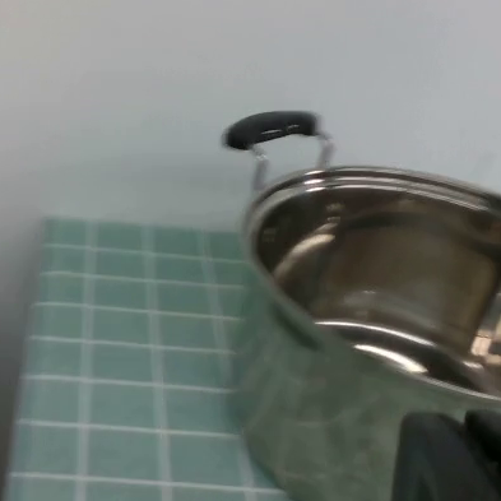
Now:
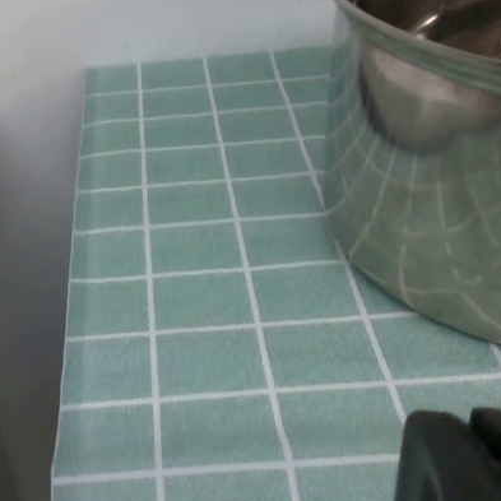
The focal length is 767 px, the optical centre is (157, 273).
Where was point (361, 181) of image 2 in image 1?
[260, 383]
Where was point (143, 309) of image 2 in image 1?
[75, 455]
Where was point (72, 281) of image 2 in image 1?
[20, 420]
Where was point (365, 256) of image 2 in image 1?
[253, 441]
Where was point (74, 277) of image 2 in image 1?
[22, 417]
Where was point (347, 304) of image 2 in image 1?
[236, 475]
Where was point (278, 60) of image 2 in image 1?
[207, 241]
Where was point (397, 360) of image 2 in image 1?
out of view
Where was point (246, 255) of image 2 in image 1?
[163, 419]
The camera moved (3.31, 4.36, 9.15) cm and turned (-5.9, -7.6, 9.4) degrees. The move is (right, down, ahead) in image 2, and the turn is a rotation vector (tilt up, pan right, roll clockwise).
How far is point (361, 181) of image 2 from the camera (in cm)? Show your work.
In image 1: (260, 383)
Lens distortion: small
Corrected for the turn = (260, 383) rotated by (5.9, 7.6, -9.4) degrees = (375, 278)
Parallax in y = 278 − 181 = 97 px
Pixels from centre = 278 − 273 = 5 px
Depth = (focal length × move down − pixels from centre × move ahead) ÷ parallax = (767 × 4.36 − 5 × 9.15) ÷ 97 = (3344.12 − 45.75) ÷ 97 = 3298.37 ÷ 97 = 34.0 cm
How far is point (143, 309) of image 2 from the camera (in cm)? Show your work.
In image 1: (75, 455)
Lens distortion: small
Corrected for the turn = (75, 455) rotated by (5.9, 7.6, -9.4) degrees = (201, 375)
Parallax in y = 375 − 309 = 66 px
Pixels from centre = 375 − 273 = 102 px
Depth = (focal length × move down − pixels from centre × move ahead) ÷ parallax = (767 × 4.36 − 102 × 9.15) ÷ 66 = (3344.12 − 933.3) ÷ 66 = 2410.82 ÷ 66 = 36.5 cm
